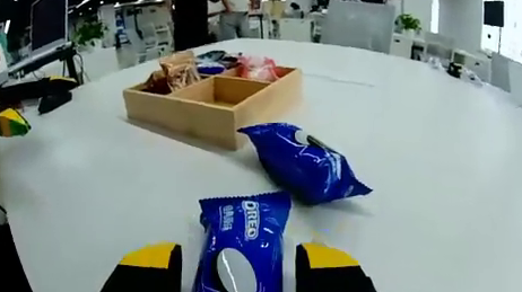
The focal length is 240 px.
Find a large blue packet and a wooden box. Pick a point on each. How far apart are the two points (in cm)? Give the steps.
Large blue packet: at (304, 167), depth ≈ 16.4 cm
Wooden box: at (197, 116), depth ≈ 26.3 cm
Offset in the image plane ≈ 10.4 cm
Depth offset = 26.3 − 16.4 = 9.9 cm
Total distance = √(offset in the image plane² + depth offset²) = √(10.4² + 9.9²) = 14.4 cm
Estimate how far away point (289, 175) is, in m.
0.18
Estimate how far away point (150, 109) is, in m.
0.31
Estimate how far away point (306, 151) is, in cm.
16.9
